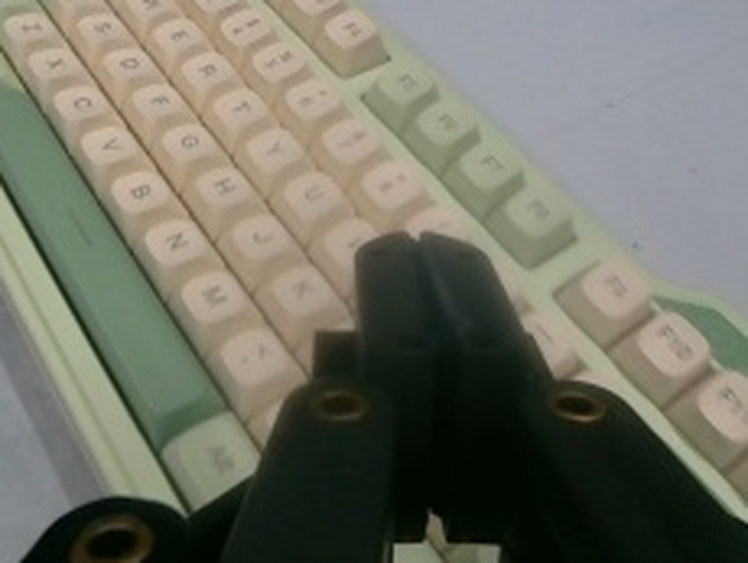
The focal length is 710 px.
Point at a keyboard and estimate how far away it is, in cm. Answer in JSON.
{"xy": [193, 128], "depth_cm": 19.8}
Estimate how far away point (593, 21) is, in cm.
31.5
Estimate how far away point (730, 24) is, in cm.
32.9
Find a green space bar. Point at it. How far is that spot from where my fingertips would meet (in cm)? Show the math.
Where the fingertips would meet: pixel (412, 314), depth ≈ 11.2 cm
Green space bar: pixel (167, 392), depth ≈ 15.3 cm
Forward = object depth - fingertip depth = 15.3 - 11.2 = 4.1 cm
Right of the fingertips ≈ -5.0 cm
Down from the fingertips ≈ 1.9 cm
Distance = √(forward² + right² + down²) = √(4.1² + (-5.0)² + 1.9²) = 6.7 cm
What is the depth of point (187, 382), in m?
0.16
